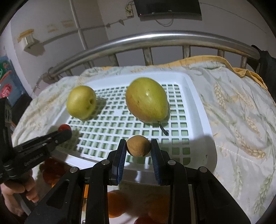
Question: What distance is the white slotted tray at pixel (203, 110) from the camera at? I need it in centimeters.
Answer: 14.5 cm.

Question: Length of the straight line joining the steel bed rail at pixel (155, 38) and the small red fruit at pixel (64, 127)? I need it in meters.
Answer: 0.354 m.

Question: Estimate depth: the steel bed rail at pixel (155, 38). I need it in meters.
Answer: 0.277 m.

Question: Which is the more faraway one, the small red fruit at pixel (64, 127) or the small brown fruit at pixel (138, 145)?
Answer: The small red fruit.

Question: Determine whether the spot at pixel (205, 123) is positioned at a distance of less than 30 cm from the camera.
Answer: Yes.

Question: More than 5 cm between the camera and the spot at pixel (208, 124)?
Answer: Yes.

